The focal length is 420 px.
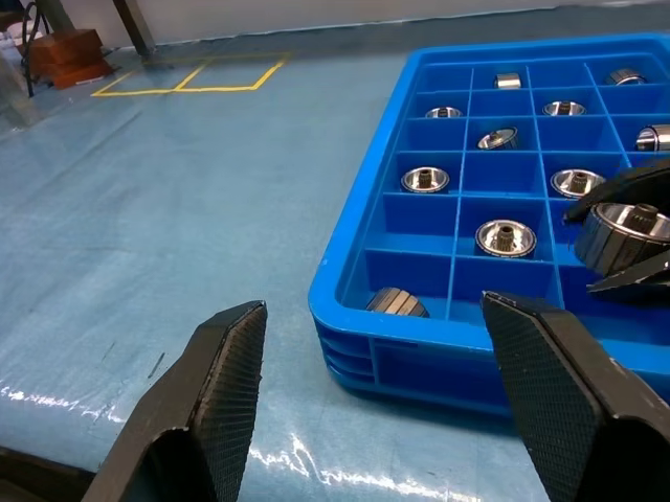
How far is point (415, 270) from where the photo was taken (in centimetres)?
22.6

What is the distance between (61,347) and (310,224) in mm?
185

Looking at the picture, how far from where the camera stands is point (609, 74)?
13.93 inches

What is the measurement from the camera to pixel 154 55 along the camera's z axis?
738mm

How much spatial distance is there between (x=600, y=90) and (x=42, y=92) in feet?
2.596

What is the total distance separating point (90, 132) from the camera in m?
0.523

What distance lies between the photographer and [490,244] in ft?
0.781

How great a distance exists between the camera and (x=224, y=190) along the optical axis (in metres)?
0.370

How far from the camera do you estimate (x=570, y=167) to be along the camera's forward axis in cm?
27.4

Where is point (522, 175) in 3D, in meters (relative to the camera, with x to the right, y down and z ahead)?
(0.131, -0.055, 0.287)

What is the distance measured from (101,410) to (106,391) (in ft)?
0.037

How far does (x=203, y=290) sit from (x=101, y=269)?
0.098 m

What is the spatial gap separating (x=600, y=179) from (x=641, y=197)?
0.266 feet

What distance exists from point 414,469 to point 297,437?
55 mm

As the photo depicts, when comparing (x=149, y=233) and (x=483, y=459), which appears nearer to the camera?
(x=483, y=459)

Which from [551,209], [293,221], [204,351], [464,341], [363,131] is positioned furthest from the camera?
[363,131]

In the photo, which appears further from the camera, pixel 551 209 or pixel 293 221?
pixel 293 221

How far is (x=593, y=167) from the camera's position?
0.270m

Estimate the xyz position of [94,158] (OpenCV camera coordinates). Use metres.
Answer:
(-0.275, -0.108, 0.465)

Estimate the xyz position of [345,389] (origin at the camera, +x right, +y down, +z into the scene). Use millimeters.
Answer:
(5, 69, 209)

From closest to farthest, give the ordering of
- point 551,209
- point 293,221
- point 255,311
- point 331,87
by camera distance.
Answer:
point 255,311 < point 551,209 < point 293,221 < point 331,87

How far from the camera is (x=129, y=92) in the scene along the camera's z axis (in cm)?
61.7

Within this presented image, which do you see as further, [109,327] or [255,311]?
[109,327]
